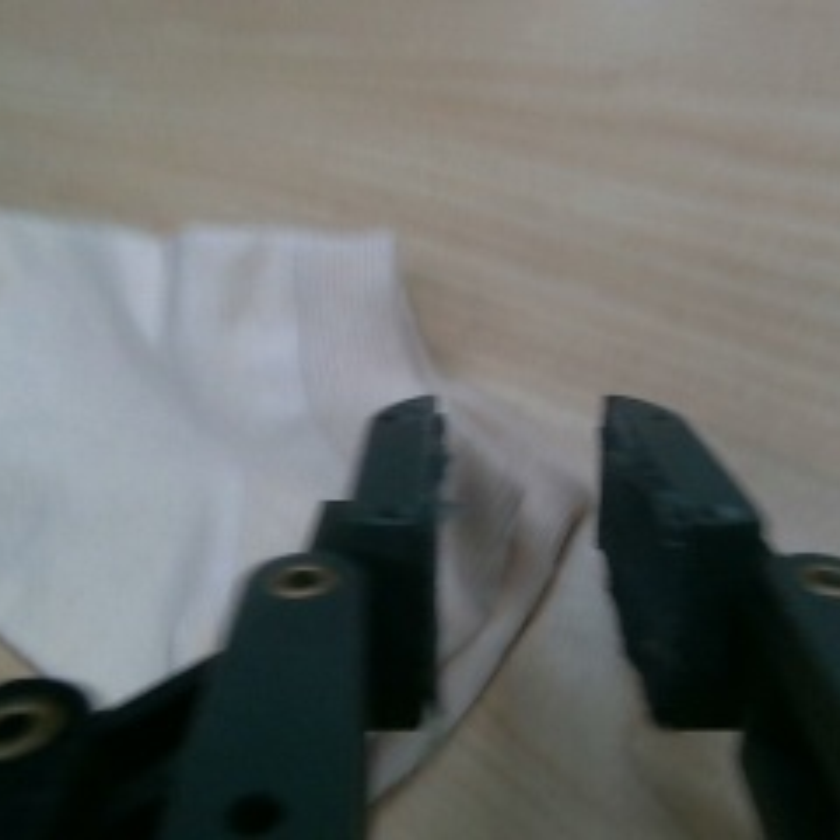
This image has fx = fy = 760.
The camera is 11.3cm above the table.
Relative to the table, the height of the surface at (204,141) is 0.0cm.
